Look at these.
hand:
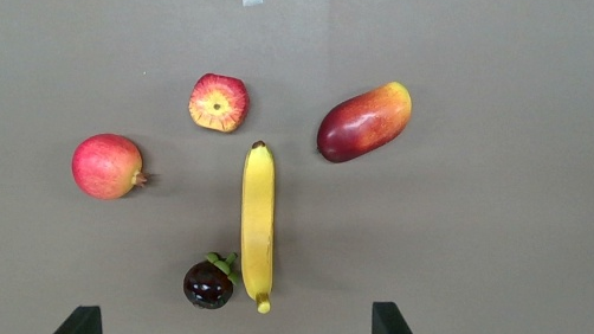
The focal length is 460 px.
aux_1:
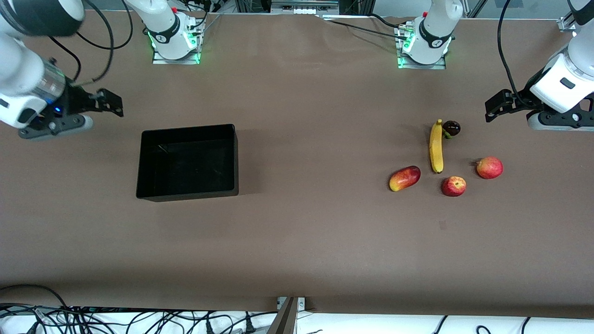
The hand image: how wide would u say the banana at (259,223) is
approx. 4.0 cm
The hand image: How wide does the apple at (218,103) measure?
approx. 6.4 cm
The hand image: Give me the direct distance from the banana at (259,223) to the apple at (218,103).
approx. 15.2 cm
